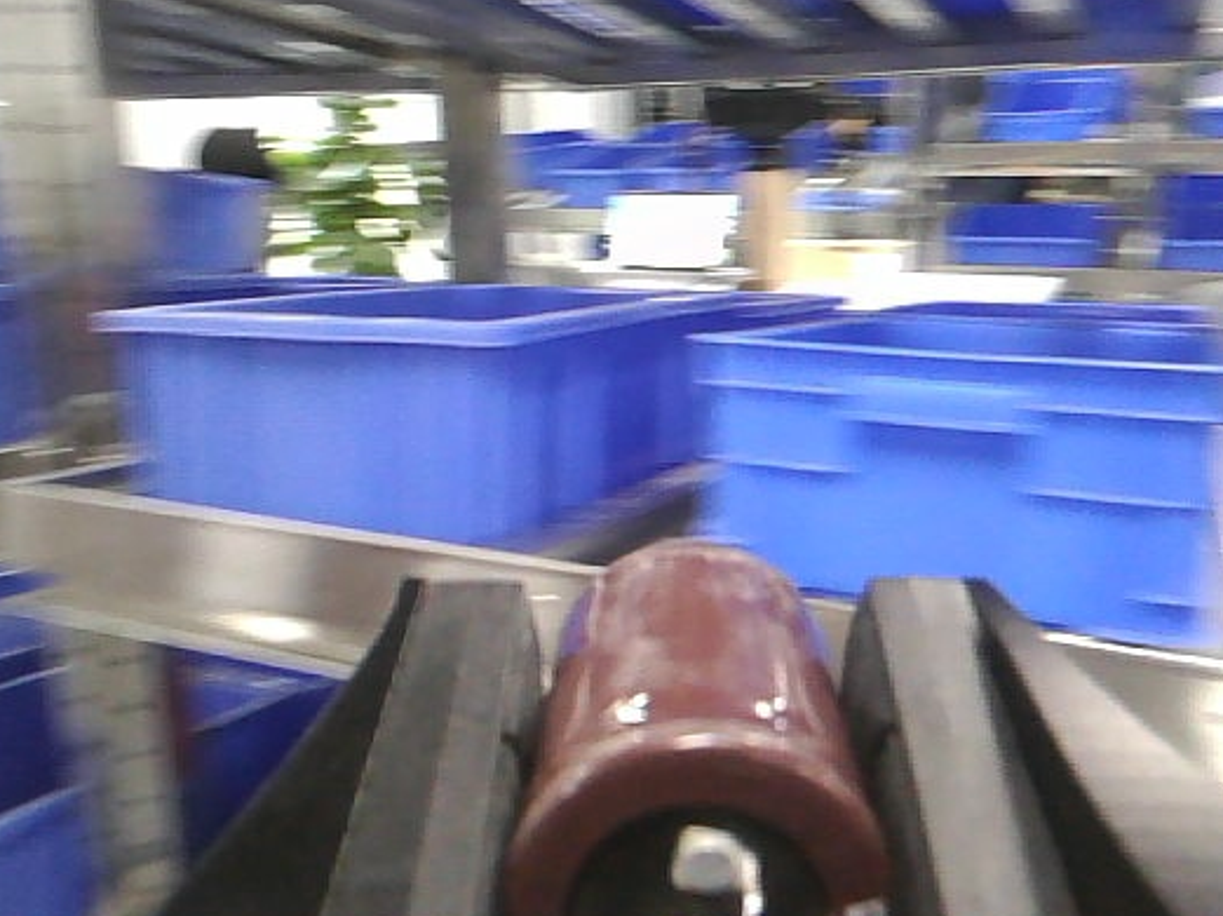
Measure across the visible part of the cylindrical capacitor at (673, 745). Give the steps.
Actual size ≈ 2.6 cm
Endpoints: (541, 745), (848, 745)
Apparent size = 848 - 541 = 307 px
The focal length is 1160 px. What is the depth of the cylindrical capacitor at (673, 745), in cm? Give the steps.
Distance = focal length · actual size / apparent size = 1160 · 2.6 / 307 = 9.8 cm
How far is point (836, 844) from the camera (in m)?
0.09
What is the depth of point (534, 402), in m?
0.80
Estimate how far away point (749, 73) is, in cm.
140.8
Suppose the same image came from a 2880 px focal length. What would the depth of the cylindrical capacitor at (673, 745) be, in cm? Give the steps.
Distance = focal length · actual size / apparent size = 2880 · 2.6 / 307 = 24.4 cm
